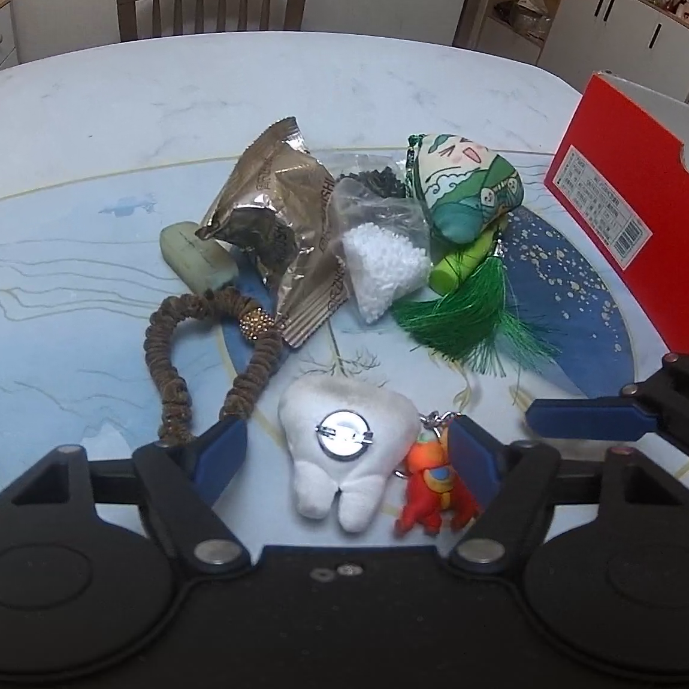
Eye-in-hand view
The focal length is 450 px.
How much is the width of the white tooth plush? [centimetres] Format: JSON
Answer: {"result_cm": 4.2}
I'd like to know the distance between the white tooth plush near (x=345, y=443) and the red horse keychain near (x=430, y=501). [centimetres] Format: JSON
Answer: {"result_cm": 3.8}
